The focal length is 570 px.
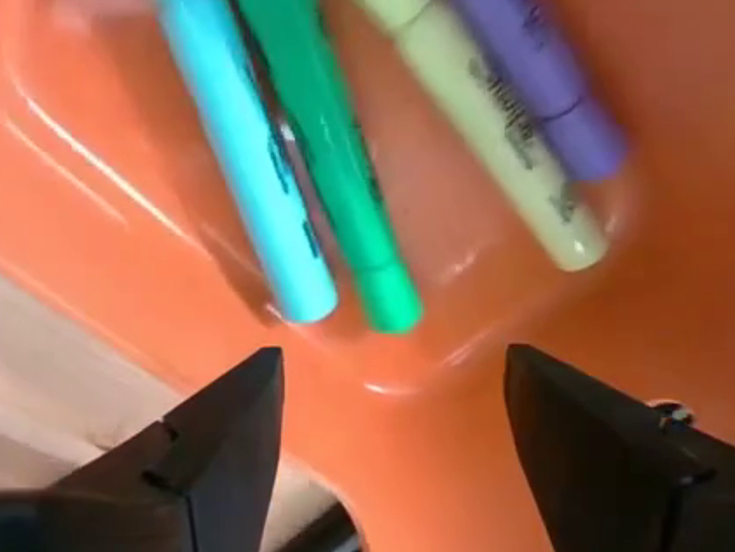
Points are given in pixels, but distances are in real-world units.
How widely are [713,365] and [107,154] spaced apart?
0.584 feet

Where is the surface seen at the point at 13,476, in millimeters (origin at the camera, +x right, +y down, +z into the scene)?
(-135, 76, 210)

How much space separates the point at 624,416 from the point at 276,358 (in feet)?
0.182

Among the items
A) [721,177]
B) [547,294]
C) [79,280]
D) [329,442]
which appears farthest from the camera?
[547,294]

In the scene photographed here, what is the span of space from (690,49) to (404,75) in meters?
0.067

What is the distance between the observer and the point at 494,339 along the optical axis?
19.9 cm

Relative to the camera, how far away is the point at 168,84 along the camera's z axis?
0.479ft

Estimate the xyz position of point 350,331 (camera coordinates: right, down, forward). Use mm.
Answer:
(-6, 19, 194)

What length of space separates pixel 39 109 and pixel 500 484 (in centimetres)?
17.1

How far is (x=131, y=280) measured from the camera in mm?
139

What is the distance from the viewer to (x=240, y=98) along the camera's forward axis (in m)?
0.135

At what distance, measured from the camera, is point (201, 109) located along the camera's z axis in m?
0.137

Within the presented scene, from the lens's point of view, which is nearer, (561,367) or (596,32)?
(561,367)

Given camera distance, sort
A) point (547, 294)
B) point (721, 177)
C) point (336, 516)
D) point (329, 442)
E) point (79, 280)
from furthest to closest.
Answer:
point (336, 516), point (547, 294), point (329, 442), point (721, 177), point (79, 280)

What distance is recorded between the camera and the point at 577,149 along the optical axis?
14.9cm

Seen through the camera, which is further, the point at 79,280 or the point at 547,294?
the point at 547,294

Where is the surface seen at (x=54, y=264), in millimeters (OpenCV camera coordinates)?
(-69, -2, 121)

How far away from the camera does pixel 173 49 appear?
0.430 ft

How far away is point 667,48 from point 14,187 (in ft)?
0.505

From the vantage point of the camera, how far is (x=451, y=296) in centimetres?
19.5

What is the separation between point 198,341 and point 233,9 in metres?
0.083

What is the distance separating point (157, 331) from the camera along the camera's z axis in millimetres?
136
